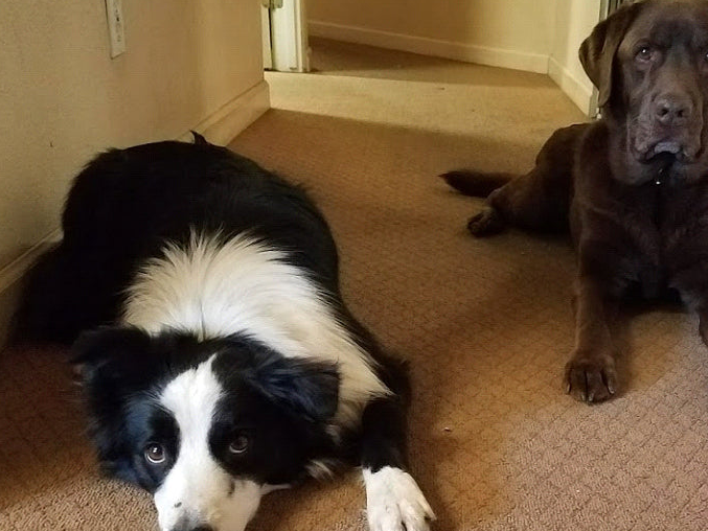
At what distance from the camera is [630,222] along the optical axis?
1814 millimetres

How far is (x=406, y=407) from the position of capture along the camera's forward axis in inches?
59.3

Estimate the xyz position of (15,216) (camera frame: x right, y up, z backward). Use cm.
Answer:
(-69, 10, -184)

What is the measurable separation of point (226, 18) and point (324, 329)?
2.05 meters

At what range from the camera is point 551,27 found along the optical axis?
14.6ft

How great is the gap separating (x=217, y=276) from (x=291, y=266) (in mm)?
142

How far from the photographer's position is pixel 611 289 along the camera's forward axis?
6.08ft

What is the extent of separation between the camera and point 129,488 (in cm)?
135

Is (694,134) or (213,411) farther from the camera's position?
(694,134)

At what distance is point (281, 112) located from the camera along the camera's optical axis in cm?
363

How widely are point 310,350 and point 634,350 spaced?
739 millimetres

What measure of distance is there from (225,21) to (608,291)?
1.91 metres

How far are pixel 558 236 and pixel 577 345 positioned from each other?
0.76m

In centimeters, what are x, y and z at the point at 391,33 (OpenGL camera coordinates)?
(22, 135, -507)

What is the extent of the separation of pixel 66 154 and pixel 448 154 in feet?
4.72

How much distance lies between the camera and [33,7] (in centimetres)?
187

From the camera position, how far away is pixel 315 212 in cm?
188

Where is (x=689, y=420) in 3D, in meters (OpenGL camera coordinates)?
(0.59, -0.27, -1.48)

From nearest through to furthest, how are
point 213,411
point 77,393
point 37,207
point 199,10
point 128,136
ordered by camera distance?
point 213,411
point 77,393
point 37,207
point 128,136
point 199,10

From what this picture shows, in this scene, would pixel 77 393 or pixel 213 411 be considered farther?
pixel 77 393

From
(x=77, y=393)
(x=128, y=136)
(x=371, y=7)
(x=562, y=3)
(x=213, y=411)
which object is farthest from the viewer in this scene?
(x=371, y=7)

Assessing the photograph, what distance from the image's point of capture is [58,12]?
1.97 metres

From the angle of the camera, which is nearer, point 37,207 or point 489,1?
point 37,207
